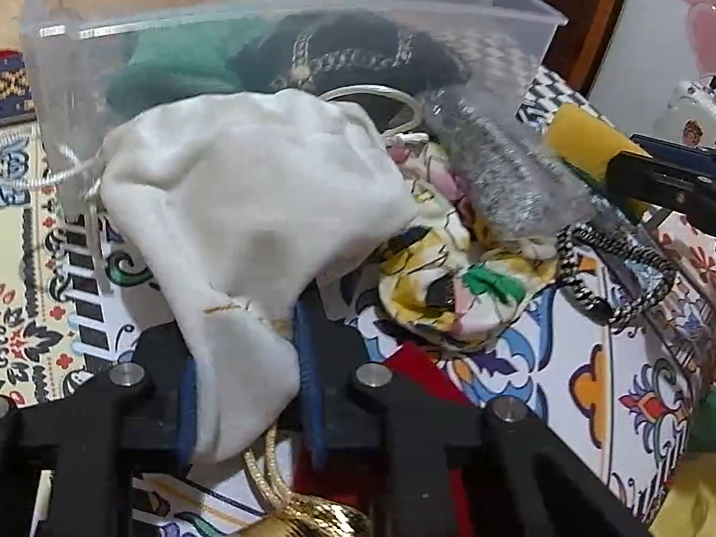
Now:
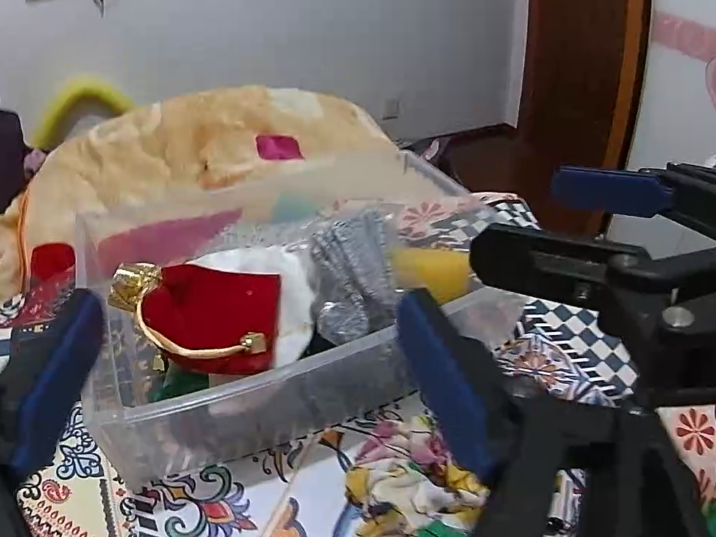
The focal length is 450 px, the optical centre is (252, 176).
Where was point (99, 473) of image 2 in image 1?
[24, 201]
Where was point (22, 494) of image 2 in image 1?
out of view
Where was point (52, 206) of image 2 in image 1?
[6, 18]
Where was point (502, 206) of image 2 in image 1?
[491, 26]
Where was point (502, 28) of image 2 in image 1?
out of view
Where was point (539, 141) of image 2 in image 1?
hidden
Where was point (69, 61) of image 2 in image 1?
out of view
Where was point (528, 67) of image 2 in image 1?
out of view
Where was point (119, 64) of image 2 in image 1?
out of view
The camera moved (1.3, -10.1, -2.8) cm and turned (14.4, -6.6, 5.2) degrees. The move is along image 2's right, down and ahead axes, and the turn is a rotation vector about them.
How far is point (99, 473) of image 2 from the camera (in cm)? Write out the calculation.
In image 1: (24, 201)
Lens distortion: too large to triangulate
Estimated depth ≈ 19.2 cm
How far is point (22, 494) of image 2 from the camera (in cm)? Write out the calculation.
In image 1: out of view, so can't triangulate
Estimated depth ≈ 17.4 cm
